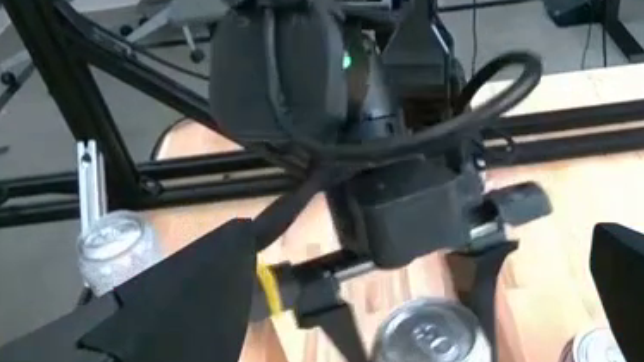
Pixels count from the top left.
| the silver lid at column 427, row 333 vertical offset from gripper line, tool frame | down 14.5 centimeters |
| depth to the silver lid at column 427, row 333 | 30.1 centimeters |
